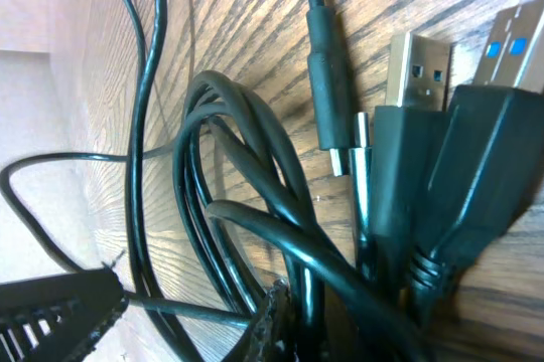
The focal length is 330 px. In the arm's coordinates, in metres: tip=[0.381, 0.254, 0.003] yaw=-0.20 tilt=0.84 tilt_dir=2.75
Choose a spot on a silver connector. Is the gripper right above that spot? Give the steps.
Silver connector: at (531, 26)
Going straight down, the gripper lands at: (341, 281)
Gap right in the picture ≈ 0.043 m
Gap up in the picture ≈ 0.069 m
Picture right, in the arm's axes = (cos(yaw), sin(yaw)) = (cos(-0.20), sin(-0.20)) = (0.980, -0.199)
Picture up, in the arm's axes = (-sin(yaw), cos(yaw)) = (0.199, 0.980)
Move = gap right · picture right + gap up · picture up = 0.043 · (0.980, -0.199) + 0.069 · (0.199, 0.980) = (0.056, 0.059) m
New position = tip + move = (0.381, 0.254) + (0.056, 0.059) = (0.437, 0.313) m
Distance to move = √(0.056² + 0.059²) = 0.081 m
Lined up (within 0.02 m)? 0.081 ≥ 0.02, so no
